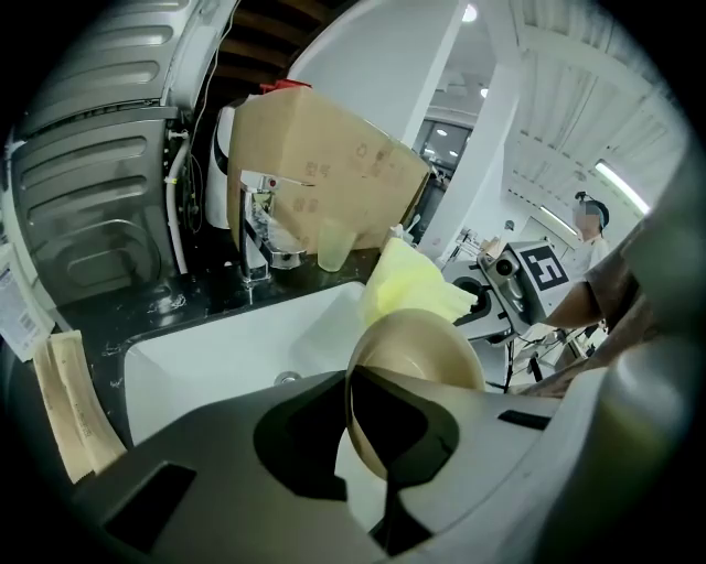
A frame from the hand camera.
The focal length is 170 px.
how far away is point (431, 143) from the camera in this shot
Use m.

3.595 metres

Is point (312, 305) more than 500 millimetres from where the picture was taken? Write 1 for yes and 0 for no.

0

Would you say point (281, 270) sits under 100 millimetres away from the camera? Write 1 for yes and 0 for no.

0

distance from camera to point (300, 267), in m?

0.336 metres

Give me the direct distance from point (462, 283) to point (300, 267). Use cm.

28.9 centimetres

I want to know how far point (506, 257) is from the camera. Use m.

0.143 metres

